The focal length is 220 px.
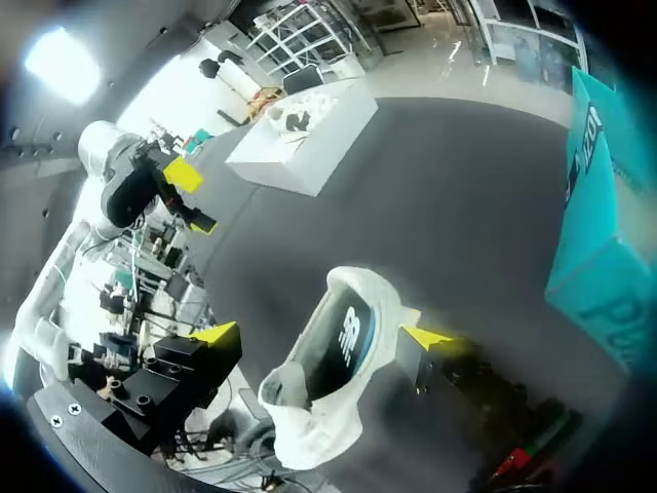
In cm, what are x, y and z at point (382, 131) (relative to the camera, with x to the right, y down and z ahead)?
(12.6, -24.3, 39.2)

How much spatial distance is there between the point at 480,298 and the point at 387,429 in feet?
0.624

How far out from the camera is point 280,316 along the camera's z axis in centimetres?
34.9

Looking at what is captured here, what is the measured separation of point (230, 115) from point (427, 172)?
4.803 m

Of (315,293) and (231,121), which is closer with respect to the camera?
(315,293)

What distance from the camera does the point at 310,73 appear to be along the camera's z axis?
963 millimetres

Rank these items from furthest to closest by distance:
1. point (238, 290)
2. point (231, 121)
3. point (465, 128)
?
point (231, 121) > point (238, 290) > point (465, 128)

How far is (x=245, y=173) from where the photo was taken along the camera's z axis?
0.559 meters

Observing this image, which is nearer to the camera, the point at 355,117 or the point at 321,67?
the point at 355,117

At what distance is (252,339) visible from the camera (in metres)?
0.366

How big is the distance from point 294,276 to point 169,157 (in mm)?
269

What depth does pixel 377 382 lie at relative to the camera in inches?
8.70

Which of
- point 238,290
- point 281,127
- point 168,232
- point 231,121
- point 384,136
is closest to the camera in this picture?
point 384,136

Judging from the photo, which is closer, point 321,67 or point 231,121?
point 321,67

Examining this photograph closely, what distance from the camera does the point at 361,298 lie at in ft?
0.616

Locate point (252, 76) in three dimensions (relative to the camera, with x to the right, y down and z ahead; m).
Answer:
(-1.489, -3.681, 3.371)

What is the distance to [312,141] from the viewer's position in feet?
1.193

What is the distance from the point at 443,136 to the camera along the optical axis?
302mm

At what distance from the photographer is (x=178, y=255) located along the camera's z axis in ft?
6.973

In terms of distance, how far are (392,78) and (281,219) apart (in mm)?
2624

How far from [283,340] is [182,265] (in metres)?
2.279

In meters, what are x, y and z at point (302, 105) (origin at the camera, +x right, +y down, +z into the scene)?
(-0.051, -0.377, 0.479)

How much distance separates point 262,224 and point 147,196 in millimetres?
295
